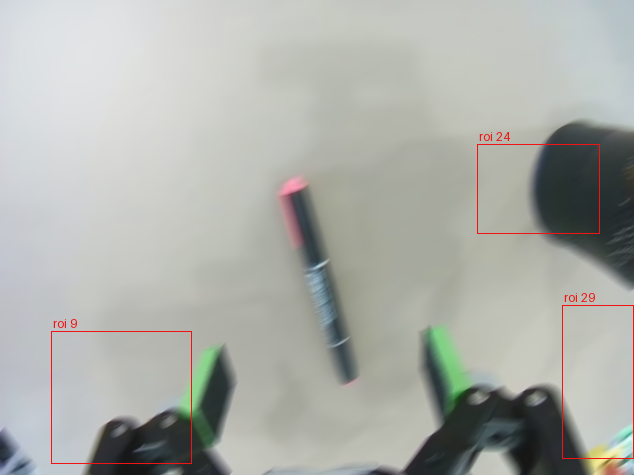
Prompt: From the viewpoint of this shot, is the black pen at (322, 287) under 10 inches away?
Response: yes

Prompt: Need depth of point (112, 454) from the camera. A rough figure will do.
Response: 3 inches

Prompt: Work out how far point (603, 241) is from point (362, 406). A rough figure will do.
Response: 7 inches

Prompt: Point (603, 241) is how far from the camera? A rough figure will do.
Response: 5 inches

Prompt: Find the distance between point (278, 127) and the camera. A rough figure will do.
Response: 7 inches

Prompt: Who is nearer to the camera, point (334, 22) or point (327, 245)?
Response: point (334, 22)

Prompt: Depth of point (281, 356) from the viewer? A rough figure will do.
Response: 9 inches

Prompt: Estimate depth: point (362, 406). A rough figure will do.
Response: 9 inches

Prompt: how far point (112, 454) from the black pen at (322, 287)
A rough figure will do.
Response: 6 inches

